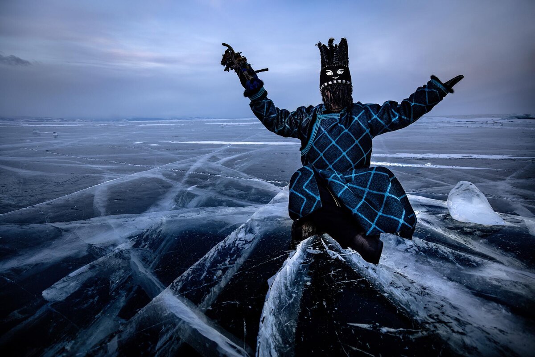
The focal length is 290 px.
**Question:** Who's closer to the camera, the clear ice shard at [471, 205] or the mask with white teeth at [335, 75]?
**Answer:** That's the mask with white teeth.

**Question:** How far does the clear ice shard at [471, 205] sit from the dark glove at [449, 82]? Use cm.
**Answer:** I get 106.2 cm.

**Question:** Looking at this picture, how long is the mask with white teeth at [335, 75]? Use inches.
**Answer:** About 18.2 in.

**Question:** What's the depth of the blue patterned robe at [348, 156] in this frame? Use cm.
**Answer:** Maybe 176.7 cm.

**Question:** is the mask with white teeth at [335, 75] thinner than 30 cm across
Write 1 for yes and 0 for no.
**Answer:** 1

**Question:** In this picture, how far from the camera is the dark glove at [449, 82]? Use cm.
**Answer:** 168.6 cm.

